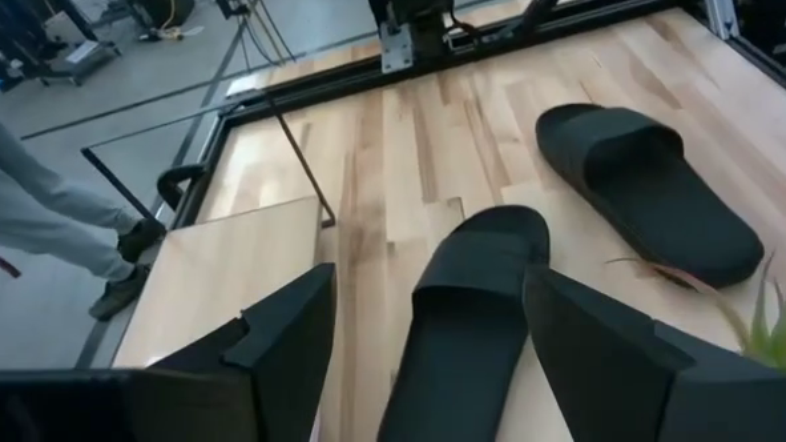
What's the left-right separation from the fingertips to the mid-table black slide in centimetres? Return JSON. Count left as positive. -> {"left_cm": -5.6}
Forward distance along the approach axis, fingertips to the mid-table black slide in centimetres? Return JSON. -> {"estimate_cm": 20.3}
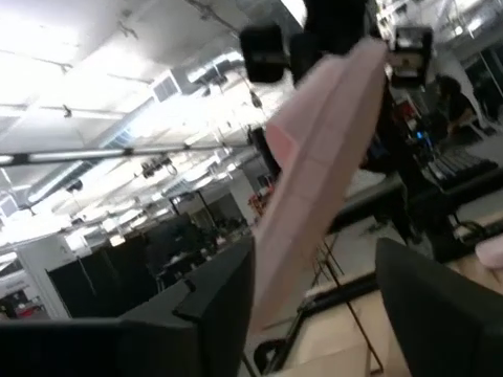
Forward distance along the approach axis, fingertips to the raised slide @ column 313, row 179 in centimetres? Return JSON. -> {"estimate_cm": 6.8}
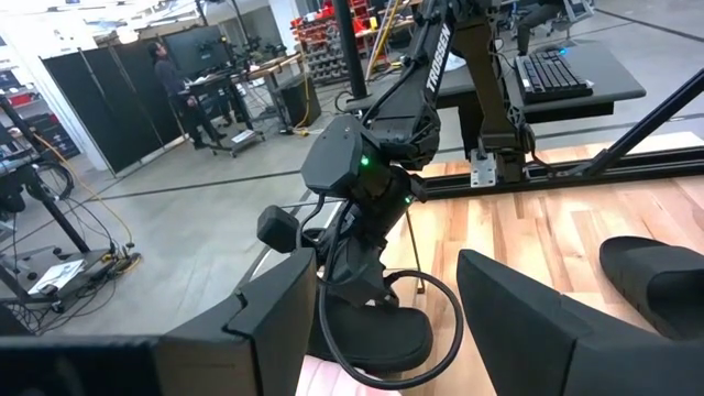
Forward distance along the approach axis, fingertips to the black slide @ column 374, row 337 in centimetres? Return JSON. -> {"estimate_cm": 24.6}
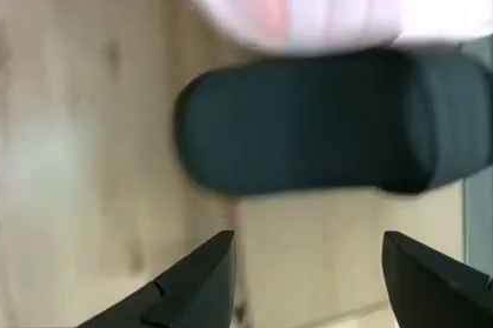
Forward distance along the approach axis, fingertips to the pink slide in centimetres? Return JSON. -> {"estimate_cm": 14.0}
